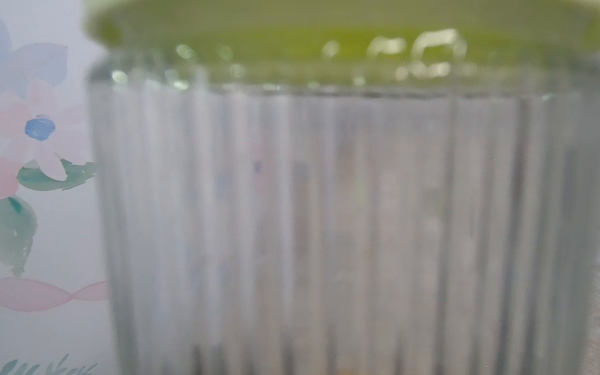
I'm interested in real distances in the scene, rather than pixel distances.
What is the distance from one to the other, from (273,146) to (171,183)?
27 millimetres

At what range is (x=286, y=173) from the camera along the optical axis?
0.219 feet

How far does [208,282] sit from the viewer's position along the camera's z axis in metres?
0.07

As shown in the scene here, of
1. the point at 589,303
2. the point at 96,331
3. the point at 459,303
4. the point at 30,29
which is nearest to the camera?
the point at 459,303

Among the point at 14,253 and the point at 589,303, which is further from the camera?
the point at 14,253

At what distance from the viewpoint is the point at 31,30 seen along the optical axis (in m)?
0.46

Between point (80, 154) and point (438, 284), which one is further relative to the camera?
point (80, 154)

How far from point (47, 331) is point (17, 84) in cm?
29.8

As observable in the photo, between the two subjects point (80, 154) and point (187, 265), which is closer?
point (187, 265)

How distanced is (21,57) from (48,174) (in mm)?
139

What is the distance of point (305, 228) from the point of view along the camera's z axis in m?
0.07

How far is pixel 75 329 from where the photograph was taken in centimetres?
51.1

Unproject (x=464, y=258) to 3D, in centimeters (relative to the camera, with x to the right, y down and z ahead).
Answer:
(3.4, 1.4, 6.2)

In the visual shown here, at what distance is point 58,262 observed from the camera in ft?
1.62

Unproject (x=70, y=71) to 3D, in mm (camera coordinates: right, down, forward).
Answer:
(-307, -151, 488)

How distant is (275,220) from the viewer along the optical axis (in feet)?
0.22

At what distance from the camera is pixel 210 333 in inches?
2.91

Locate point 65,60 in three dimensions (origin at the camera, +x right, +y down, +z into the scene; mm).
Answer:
(-310, -162, 483)

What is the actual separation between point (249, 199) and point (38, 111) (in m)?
0.52

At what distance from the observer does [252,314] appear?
0.07m

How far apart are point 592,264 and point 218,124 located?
449mm

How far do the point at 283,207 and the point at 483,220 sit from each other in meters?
0.04

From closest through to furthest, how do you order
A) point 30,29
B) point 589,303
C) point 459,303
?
point 459,303, point 589,303, point 30,29
